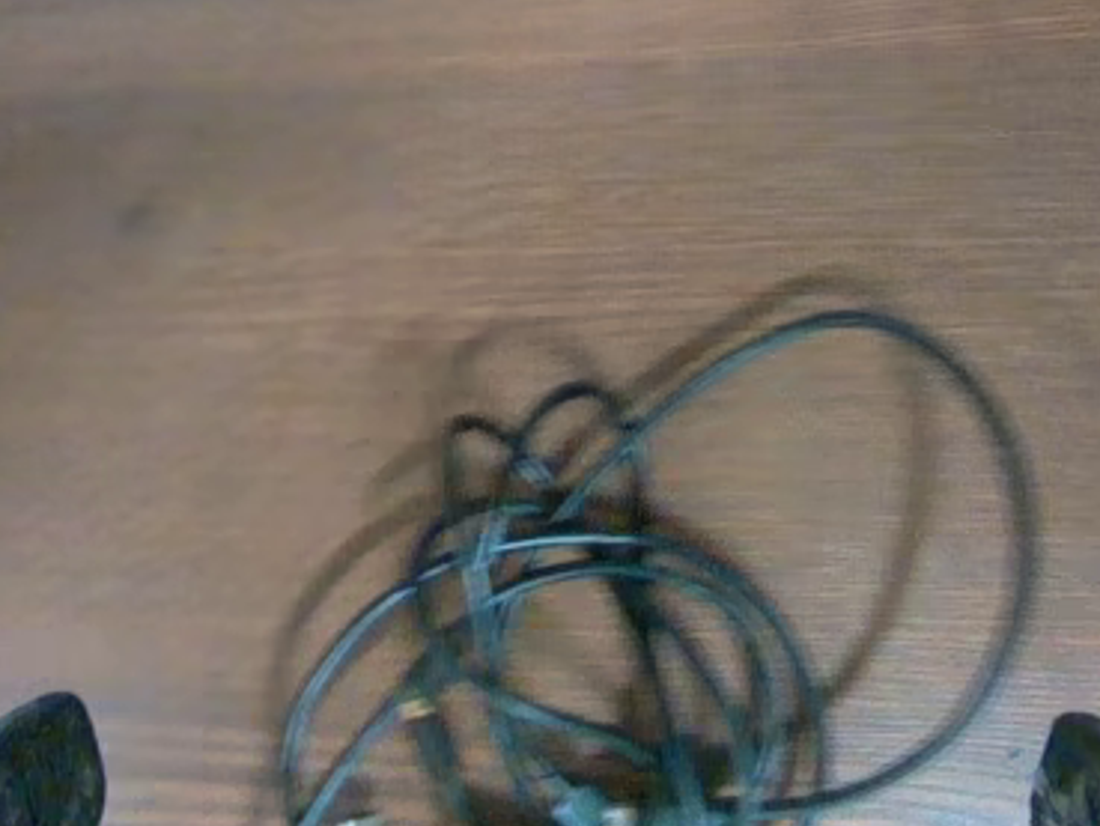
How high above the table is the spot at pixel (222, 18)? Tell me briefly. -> It's 0.0 centimetres up.
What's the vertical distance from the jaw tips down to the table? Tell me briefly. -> I'd estimate 23.5 centimetres.
